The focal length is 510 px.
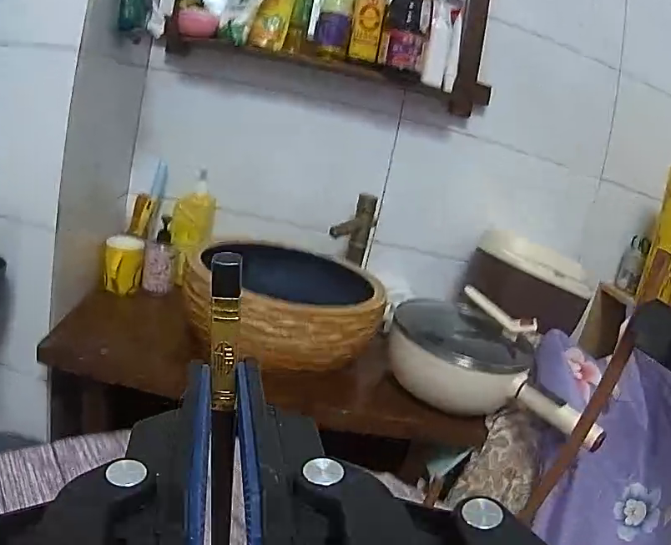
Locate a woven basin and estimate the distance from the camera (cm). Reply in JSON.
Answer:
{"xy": [289, 309], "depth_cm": 78.5}

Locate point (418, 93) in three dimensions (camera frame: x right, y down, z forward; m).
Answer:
(0.192, -0.382, 1.060)

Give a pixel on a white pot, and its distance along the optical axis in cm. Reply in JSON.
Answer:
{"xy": [456, 359], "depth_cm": 81.4}

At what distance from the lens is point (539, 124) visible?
117.4cm

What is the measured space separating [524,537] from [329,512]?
3.1 cm

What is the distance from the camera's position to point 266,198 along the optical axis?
1.154 metres

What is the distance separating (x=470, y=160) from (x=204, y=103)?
0.637 meters

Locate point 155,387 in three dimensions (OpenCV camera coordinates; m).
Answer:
(-0.277, 0.185, 0.758)

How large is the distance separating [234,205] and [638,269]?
1079 millimetres

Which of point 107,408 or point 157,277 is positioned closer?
point 107,408

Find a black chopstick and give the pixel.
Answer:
(224,317)

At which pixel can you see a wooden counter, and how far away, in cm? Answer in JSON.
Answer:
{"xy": [130, 342], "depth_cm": 83.2}

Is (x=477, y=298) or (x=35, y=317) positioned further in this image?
(x=477, y=298)

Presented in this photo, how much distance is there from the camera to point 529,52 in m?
1.119

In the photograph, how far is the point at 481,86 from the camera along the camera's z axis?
109.5 cm

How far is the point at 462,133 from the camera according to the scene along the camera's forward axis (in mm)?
1162

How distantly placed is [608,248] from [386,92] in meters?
0.760

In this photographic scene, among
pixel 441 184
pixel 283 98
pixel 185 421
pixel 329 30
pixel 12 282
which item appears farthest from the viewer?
pixel 441 184

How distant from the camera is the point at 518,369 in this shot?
838 millimetres

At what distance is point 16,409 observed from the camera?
83.0 centimetres

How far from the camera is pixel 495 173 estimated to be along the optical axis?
1198 millimetres
